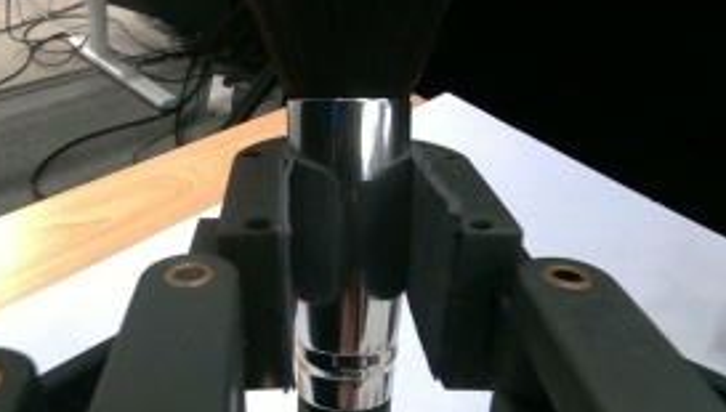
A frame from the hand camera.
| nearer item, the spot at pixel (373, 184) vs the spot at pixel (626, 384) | The spot at pixel (626, 384). |
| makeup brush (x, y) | (347, 166) |
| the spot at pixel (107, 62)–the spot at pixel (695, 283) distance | 71.2 in. |
